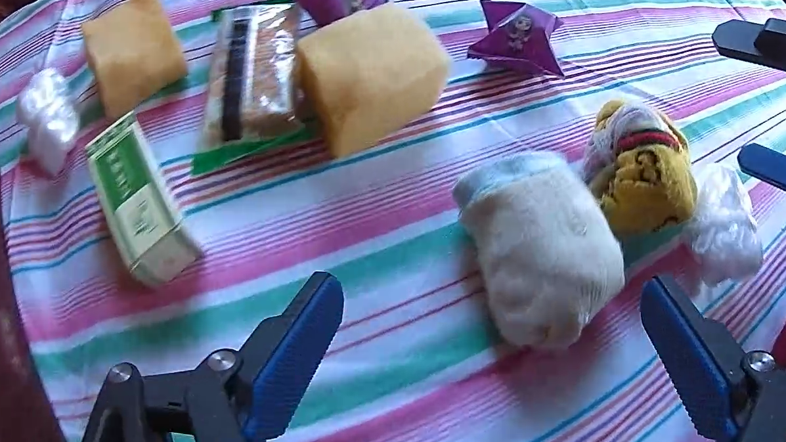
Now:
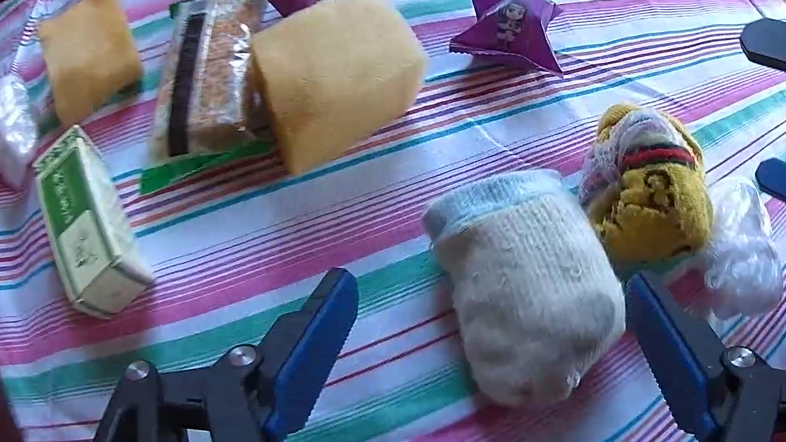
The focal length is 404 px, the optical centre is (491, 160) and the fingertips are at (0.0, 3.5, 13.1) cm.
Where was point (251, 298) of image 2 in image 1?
[300, 264]
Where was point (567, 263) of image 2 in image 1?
[575, 220]
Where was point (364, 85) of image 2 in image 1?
[399, 83]
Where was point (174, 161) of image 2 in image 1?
[226, 146]
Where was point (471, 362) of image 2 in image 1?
[495, 311]
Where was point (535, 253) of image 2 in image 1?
[548, 212]
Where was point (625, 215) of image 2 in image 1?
[620, 189]
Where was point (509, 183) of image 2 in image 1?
[525, 160]
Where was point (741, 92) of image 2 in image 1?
[726, 94]
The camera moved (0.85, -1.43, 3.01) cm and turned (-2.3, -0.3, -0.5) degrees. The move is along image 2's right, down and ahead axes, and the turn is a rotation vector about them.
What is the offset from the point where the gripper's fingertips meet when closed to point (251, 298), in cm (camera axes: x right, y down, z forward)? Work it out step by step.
Same point in image 1: (300, 264)
Lens distortion: too large to triangulate
Depth: about 12.5 cm
Right of the camera: about -9.0 cm
Down from the camera: about 5.2 cm
From the fingertips = (right, down, depth) - fingertips = (-9.0, 5.2, 12.5) - (0.0, 3.5, 13.1) = (-9.0, 1.7, -0.6) cm
Between the fingers? no
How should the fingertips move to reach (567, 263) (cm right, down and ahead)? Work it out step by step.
Same point in image 1: (575, 220)
Lens distortion: small
With the camera's turn undone = (575, 220) rotated by (2.3, 0.3, 0.5) degrees = (576, 204)
Disparity in y = 204 - 263 = -59 px
Pixels from centre = 204 - 160 = 44 px
Depth = (focal length * move down - pixels from centre * move ahead) / disparity = (404 * (-1.43) - 44 * 3.01) / (-59) = (-577.72 - 132.44) / (-59) = -710.16 / (-59) = 12.0 cm
Right of the camera = (x - centre x) * depth / focal length = (567 - 491) * 12.0 / 404 = 2.3 cm
Down from the camera = (y - centre y) * depth / focal length = (263 - 160) * 12.0 / 404 = 3.1 cm
From the fingertips = (right, down, depth) - fingertips = (2.3, 3.1, 12.0) - (0.0, 3.5, 13.1) = (2.3, -0.4, -1.1) cm
Between the fingers? maybe
